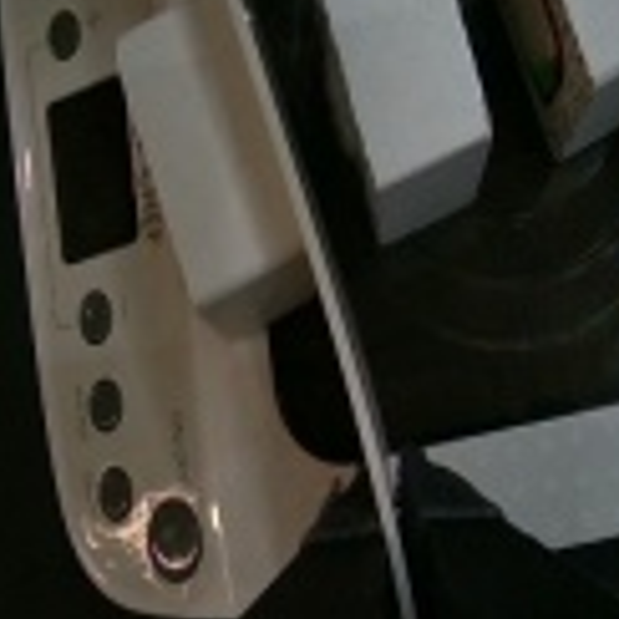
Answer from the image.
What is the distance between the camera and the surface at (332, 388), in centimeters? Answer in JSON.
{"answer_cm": 17.3}

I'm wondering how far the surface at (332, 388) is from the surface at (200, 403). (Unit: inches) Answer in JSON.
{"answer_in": 1.1}

